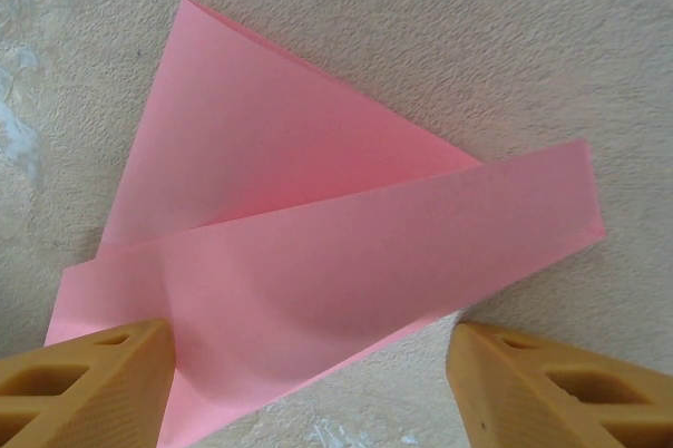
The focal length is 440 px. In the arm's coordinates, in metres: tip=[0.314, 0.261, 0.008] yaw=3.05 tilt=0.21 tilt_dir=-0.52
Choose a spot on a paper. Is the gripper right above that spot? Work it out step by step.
Paper: pixel (298, 226)
Spot straight below the gripper: (317, 338)
Offset right in the image ~ -0.003 m
Offset up in the image ~ 0.027 m
Image right, in the arm's axes = (cos(yaw), sin(yaw)) = (cos(3.05), sin(3.05)) = (-0.996, 0.091)
Image up, in the arm's axes = (-sin(yaw), cos(yaw)) = (-0.091, -0.996)
Move = offset right * image right + offset up * image up = -0.003 * (-0.996, 0.091) + 0.027 * (-0.091, -0.996) = (0.001, -0.027) m
Goal = tip + move = (0.314, 0.261) + (0.001, -0.027) = (0.315, 0.234) m
Length of the move = sqrt(0.001**2 + (-0.027)**2) = 0.027 m
Lined up (within 0.02 m)? 0.027 >= 0.02, so no
